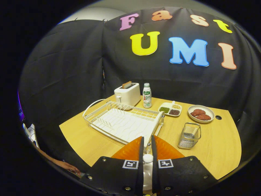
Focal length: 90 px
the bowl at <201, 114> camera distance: 43 centimeters
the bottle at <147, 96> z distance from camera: 59 centimeters
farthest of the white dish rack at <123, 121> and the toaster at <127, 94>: The toaster
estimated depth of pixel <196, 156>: 20 centimeters
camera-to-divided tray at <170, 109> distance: 56 centimeters
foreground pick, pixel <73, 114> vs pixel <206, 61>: Pixel <206, 61>
